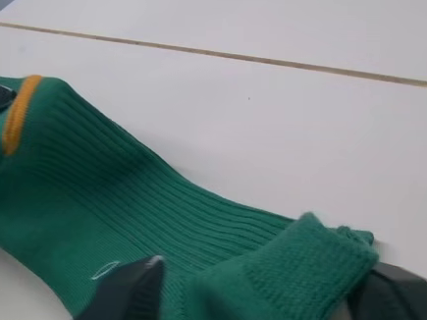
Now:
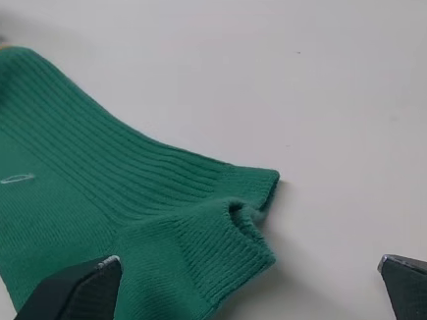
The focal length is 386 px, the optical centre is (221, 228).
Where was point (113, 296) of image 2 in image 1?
on the gripper
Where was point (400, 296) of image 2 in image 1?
on the gripper
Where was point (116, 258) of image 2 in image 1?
on the gripper
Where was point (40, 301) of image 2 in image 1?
on the gripper
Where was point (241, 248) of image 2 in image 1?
moved
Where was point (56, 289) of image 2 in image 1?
on the gripper
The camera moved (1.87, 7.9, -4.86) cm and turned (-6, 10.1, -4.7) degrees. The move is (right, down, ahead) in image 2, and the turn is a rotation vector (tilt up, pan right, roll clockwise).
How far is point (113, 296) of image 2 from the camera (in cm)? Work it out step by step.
In image 1: it moves with the camera, so can't triangulate
Depth ≈ 9.0 cm
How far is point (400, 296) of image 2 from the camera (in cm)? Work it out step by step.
In image 1: it moves with the camera, so can't triangulate
Depth ≈ 9.2 cm
